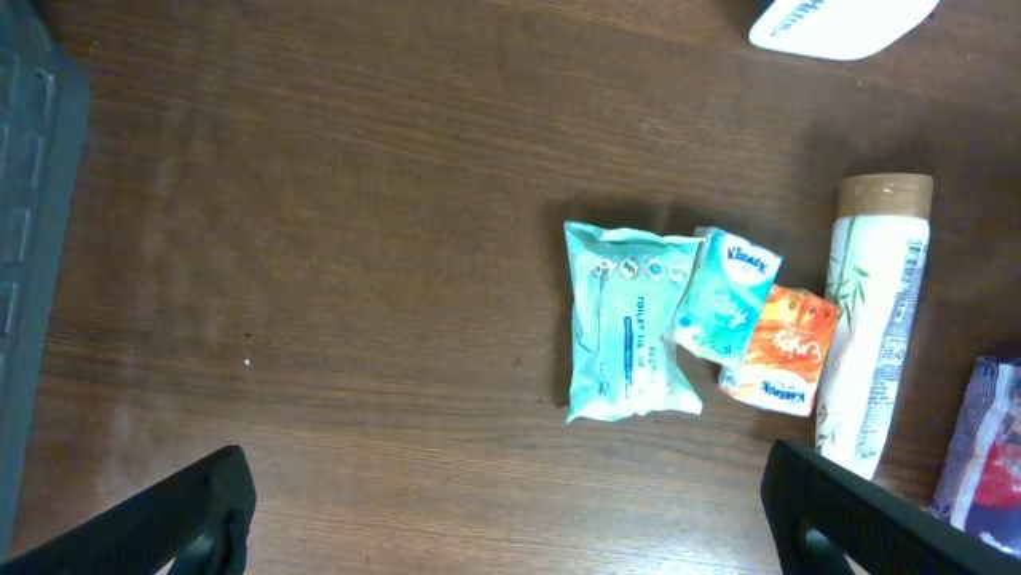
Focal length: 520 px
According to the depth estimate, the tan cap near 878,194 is 31.0 cm from the camera.
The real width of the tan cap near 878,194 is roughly 2.5 cm.
